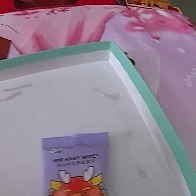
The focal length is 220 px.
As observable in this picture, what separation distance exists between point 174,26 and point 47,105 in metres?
0.293

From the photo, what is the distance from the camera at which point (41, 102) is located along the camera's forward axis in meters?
0.245

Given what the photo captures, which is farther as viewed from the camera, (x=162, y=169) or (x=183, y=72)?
(x=183, y=72)

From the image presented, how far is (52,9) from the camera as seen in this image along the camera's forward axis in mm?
415

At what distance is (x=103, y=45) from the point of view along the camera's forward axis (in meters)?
0.288

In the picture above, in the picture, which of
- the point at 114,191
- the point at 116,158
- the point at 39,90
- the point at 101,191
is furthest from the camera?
the point at 39,90

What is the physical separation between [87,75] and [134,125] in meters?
0.091

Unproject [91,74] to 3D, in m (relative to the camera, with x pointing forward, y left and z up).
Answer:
(0.281, 0.008, 0.030)

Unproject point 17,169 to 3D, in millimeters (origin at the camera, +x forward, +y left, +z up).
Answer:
(189, 75, -65)

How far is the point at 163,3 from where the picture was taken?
55.7cm

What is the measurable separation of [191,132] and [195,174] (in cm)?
7.8

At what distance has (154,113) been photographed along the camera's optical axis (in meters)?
0.224

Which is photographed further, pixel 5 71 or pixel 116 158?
pixel 5 71

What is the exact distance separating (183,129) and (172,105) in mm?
34

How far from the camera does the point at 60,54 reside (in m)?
0.276

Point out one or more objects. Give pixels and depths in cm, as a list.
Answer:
- purple wipes packet (81, 194): 16.2 cm

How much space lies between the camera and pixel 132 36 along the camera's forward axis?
35.2 cm

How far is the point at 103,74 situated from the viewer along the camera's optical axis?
0.284 metres
